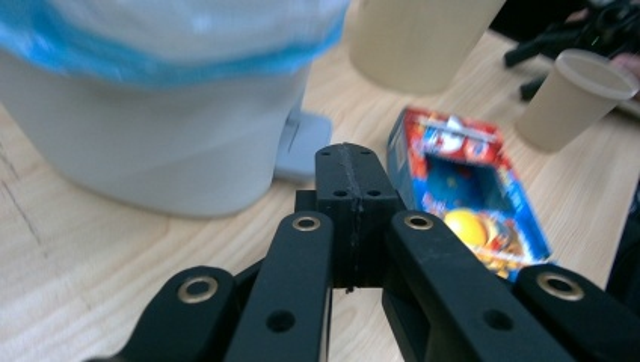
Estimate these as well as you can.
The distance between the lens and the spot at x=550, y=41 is 43.0 centimetres.
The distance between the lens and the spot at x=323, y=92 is 36.0 centimetres.
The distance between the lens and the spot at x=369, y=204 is 8.6 centimetres.
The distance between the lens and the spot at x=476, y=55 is 49.3 centimetres.
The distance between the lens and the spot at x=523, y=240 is 21.4 centimetres.
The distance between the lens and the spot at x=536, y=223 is 22.0 centimetres.
